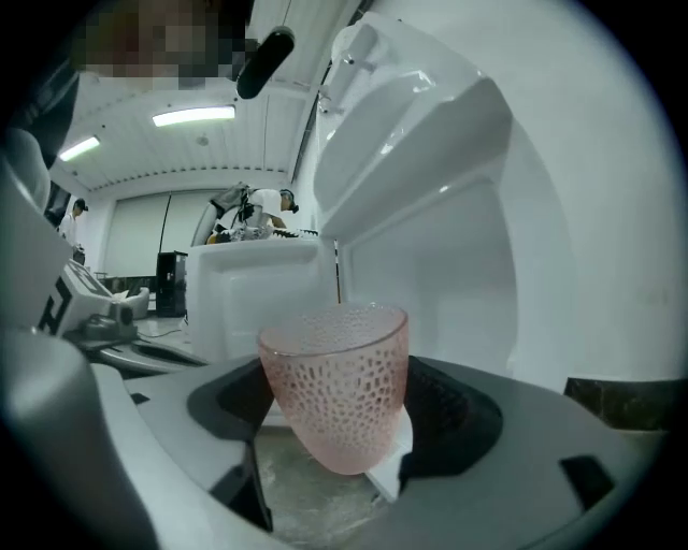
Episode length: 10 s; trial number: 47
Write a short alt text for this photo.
A robot gripper holds a translucent pink textured cup in a white room, with people in the background.
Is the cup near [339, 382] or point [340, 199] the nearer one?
the cup near [339, 382]
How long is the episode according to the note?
10 seconds
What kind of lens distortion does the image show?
Wide fisheye distortion with dark corners
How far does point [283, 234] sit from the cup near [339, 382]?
~60.0 cm
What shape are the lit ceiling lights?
They are long, narrow rectangles.
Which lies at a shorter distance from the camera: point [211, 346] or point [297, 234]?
point [211, 346]
